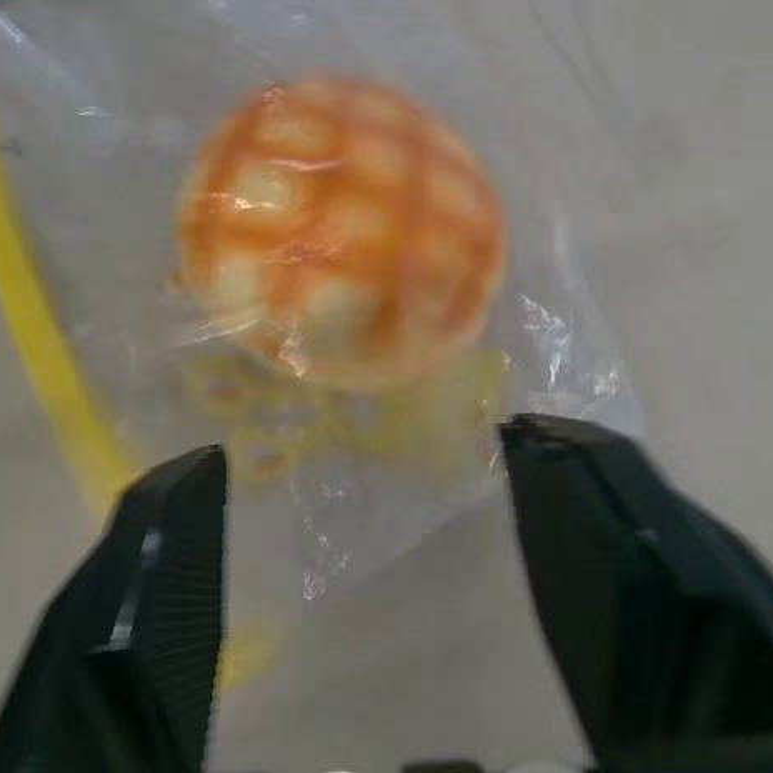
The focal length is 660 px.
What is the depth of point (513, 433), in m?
0.096
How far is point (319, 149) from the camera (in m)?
0.144
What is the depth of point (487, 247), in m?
0.148
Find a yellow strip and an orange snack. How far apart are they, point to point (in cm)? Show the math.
Yellow strip: at (35, 324), depth ~ 15.0 cm
Orange snack: at (342, 224), depth ~ 13.8 cm
Gap across the image ~ 7.2 cm
Depth gap = 15.0 - 13.8 = 1.2 cm
Total distance = sqrt(gap across the image**2 + depth gap**2) = sqrt(7.2**2 + 1.2**2) = 7.3 cm
